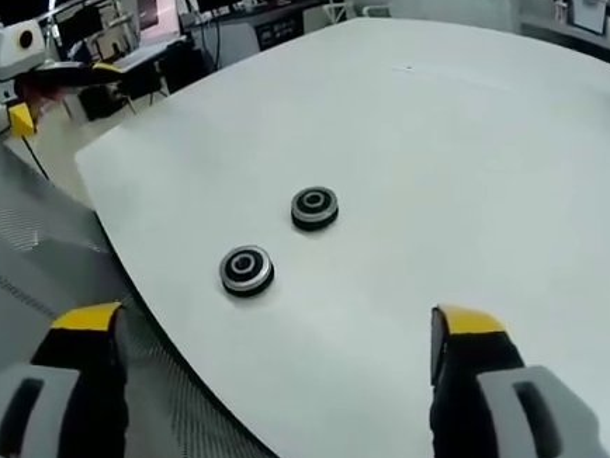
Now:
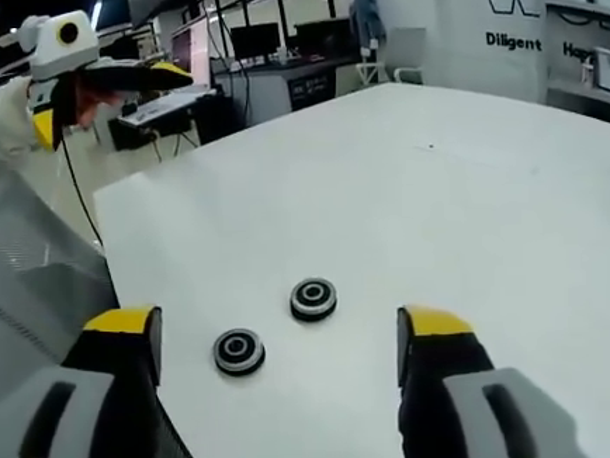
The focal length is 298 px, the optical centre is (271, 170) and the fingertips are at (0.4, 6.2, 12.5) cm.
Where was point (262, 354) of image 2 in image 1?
[270, 269]
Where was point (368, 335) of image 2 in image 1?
[373, 242]
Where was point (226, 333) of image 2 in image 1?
[232, 252]
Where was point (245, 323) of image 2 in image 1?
[249, 240]
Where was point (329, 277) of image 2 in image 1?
[327, 186]
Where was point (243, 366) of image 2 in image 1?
[252, 285]
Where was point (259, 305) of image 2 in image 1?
[259, 219]
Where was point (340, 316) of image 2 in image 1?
[343, 223]
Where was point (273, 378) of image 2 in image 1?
[283, 295]
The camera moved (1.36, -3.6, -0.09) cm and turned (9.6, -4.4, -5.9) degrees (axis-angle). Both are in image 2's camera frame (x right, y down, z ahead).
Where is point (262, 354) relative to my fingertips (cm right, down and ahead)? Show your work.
Same point in image 1: (270, 269)
Lens distortion: too large to triangulate
Depth ≈ 20.9 cm
Right of the camera ≈ -0.8 cm
Down from the camera ≈ 15.0 cm
From the fingertips = (right, down, depth) − fingertips = (-0.8, 15.0, 20.9) − (0.4, 6.2, 12.5) = (-1.2, 8.8, 8.4) cm
Between the fingers? no
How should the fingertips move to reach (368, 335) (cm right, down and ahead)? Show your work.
Same point in image 1: (373, 242)
Lens distortion: too large to triangulate
Depth ≈ 21.7 cm
Right of the camera ≈ 8.3 cm
Down from the camera ≈ 14.1 cm
From the fingertips = (right, down, depth) − fingertips = (8.3, 14.1, 21.7) − (0.4, 6.2, 12.5) = (7.9, 7.9, 9.2) cm
Between the fingers? no
